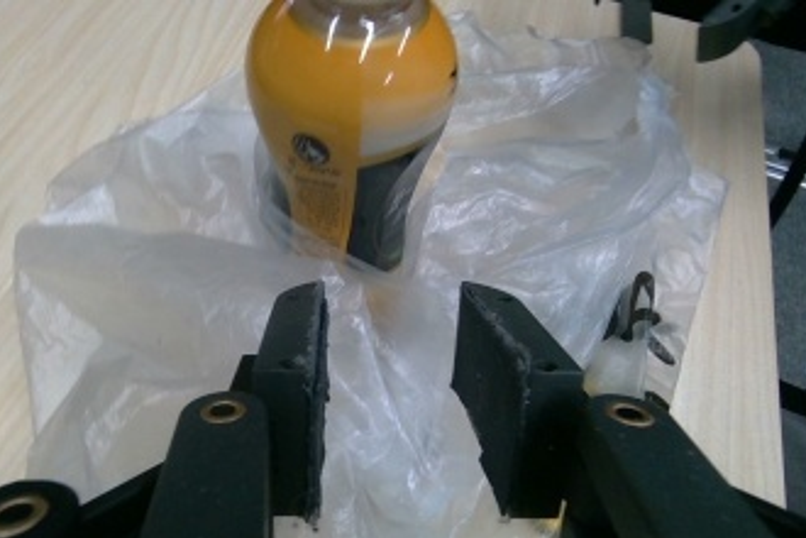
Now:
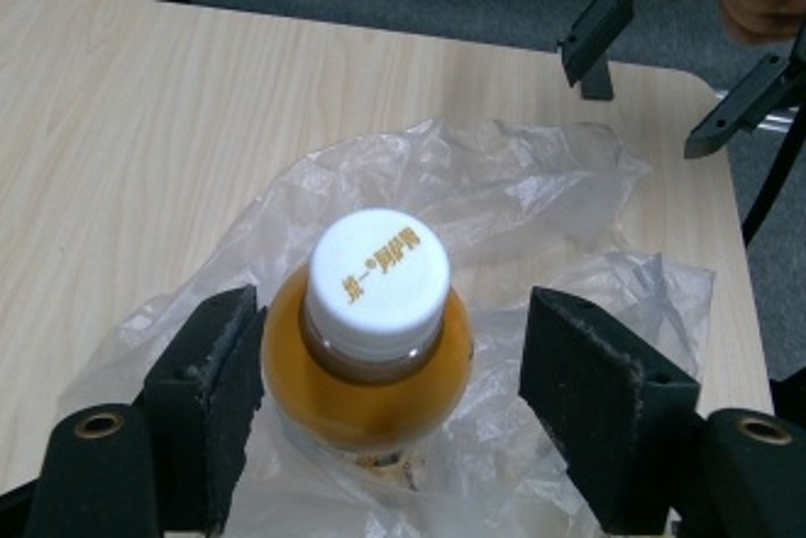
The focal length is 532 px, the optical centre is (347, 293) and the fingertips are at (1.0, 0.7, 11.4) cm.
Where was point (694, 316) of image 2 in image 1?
[702, 218]
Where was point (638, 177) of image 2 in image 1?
[665, 100]
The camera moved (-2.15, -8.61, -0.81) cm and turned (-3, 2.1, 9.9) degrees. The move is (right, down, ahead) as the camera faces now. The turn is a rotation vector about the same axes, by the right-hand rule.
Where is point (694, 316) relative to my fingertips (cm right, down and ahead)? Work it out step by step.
Same point in image 1: (702, 218)
Lens distortion: small
Corrected for the turn = (702, 218) rotated by (3, -2.1, -9.9) degrees = (658, 134)
Disparity in y = 134 − 316 = -182 px
Pixels from centre = 134 − 293 = -159 px
Depth = (focal length × move down − pixels from centre × move ahead) ÷ disparity = (532 × (-8.61) − (-159) × (-0.81)) ÷ (-182) = (-4580.52 − 128.79) ÷ (-182) = -4709.31 ÷ (-182) = 25.9 cm
Right of the camera ≈ 17.1 cm
Down from the camera ≈ 1.1 cm
From the fingertips = (right, down, depth) − fingertips = (17.1, 1.1, 25.9) − (1.0, 0.7, 11.4) = (16.1, 0.4, 14.5) cm
Would closing now pinch that exact spot? no
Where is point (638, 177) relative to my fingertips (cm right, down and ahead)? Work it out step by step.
Same point in image 1: (665, 100)
Lens distortion: small
Corrected for the turn = (665, 100) rotated by (3, -2.1, -9.9) degrees = (606, 21)
Disparity in y = 21 − 177 = -156 px
Pixels from centre = 21 − 293 = -272 px
Depth = (focal length × move down − pixels from centre × move ahead) ÷ disparity = (532 × (-8.61) − (-272) × (-0.81)) ÷ (-156) = (-4580.52 − 220.32) ÷ (-156) = -4800.84 ÷ (-156) = 30.8 cm
Right of the camera ≈ 17.0 cm
Down from the camera ≈ -6.8 cm
From the fingertips = (right, down, depth) − fingertips = (17.0, -6.8, 30.8) − (1.0, 0.7, 11.4) = (16.0, -7.5, 19.4) cm
Would closing now pinch that exact spot? no
